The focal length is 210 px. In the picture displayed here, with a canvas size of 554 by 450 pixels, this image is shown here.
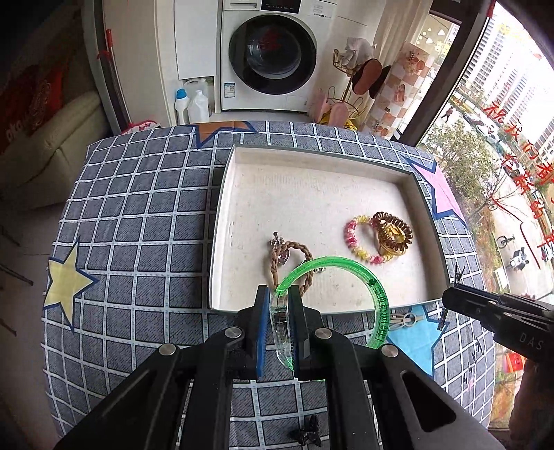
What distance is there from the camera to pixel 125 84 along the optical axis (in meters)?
0.587

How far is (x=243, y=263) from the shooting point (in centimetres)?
22.4

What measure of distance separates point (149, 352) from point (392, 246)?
1.002 feet

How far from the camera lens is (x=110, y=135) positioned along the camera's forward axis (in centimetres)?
86.8

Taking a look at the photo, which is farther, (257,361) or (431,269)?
(431,269)

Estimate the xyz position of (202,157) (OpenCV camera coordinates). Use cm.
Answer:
(-11.4, -11.8, 28.9)

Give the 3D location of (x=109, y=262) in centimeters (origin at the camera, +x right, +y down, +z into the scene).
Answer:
(-20.7, 3.2, 19.8)

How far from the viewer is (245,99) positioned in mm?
1131

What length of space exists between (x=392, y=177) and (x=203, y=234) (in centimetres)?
29.7

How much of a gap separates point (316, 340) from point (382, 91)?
1.095 metres

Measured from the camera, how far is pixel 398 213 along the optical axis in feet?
0.941

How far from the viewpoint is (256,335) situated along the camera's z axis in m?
0.078

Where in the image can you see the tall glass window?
(492, 145)

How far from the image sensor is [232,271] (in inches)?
8.60

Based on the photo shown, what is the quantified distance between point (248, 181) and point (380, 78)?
1028 millimetres

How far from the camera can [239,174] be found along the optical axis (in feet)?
0.917

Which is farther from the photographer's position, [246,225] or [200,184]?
[200,184]

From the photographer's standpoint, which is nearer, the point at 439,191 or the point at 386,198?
the point at 386,198
